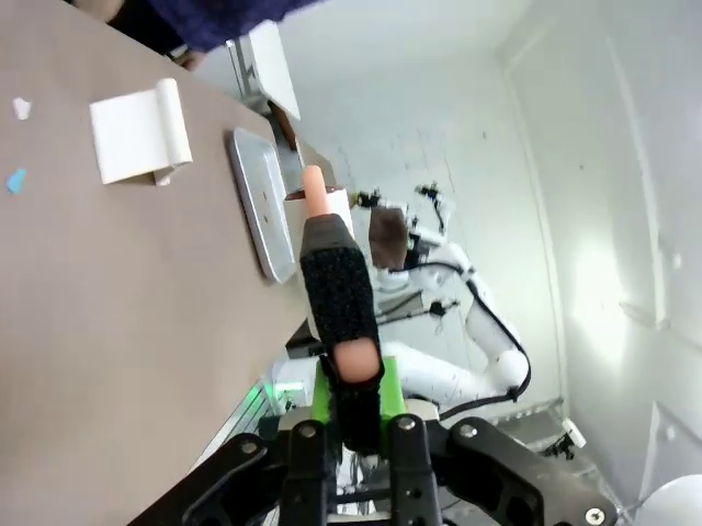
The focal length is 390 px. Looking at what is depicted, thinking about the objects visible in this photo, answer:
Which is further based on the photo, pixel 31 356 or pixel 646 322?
pixel 646 322

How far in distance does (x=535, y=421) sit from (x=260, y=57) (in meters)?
4.354

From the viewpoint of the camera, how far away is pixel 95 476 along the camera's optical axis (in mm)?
274

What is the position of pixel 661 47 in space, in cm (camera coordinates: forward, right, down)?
(134.9, 158.4, -123.1)

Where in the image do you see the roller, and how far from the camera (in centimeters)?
(337, 296), 12.3 centimeters

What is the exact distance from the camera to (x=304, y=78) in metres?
3.654

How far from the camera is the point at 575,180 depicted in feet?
9.545

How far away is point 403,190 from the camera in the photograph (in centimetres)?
393.8

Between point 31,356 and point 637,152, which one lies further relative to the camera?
point 637,152

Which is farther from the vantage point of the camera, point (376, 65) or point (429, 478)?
point (376, 65)

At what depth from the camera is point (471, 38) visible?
10.415ft

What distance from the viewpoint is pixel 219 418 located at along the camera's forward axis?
530 millimetres

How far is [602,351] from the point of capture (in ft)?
9.776

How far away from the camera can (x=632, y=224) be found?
2225 millimetres

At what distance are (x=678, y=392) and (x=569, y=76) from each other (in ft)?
7.829

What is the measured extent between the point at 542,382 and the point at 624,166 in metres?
2.748

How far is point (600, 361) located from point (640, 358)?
2.323 feet

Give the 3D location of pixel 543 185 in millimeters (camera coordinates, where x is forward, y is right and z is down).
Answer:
(3612, 1858, -979)
